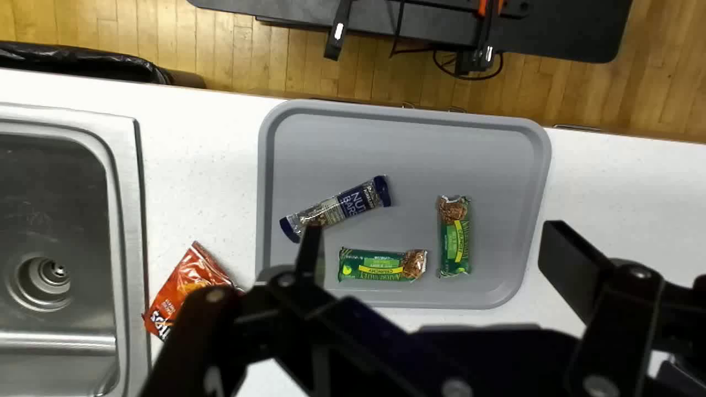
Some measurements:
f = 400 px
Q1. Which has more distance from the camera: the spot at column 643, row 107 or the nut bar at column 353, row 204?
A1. spot at column 643, row 107

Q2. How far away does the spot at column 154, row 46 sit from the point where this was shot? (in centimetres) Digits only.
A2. 131.5

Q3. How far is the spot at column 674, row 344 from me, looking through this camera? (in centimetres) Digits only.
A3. 11.0

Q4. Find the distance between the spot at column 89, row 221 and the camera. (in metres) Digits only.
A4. 0.643

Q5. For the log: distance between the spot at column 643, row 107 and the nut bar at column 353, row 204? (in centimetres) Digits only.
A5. 148.9

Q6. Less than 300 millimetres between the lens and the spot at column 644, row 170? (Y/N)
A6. N

